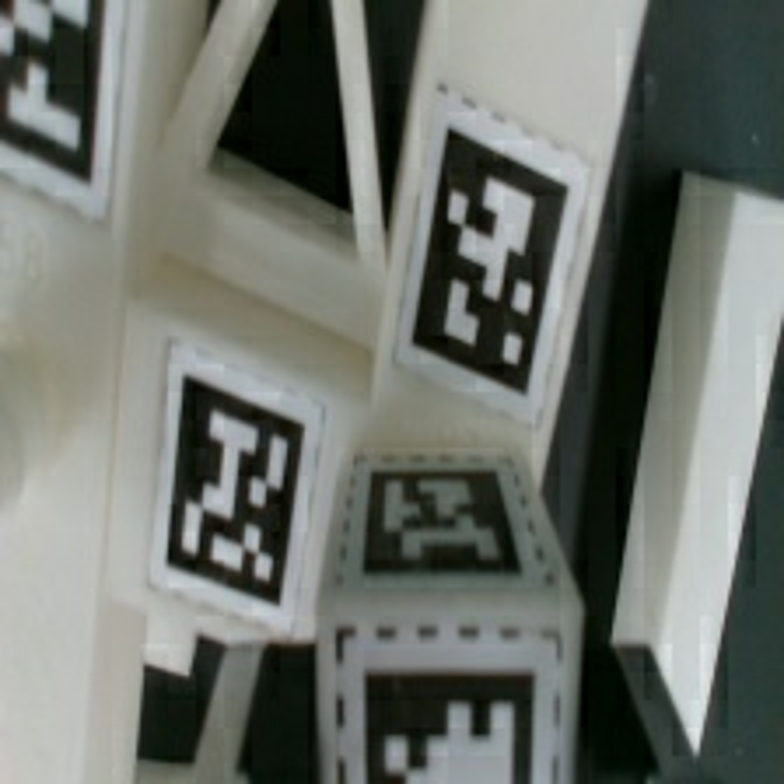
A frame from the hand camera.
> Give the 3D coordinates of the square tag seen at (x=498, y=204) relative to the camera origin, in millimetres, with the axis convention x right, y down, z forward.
16, -16, 86
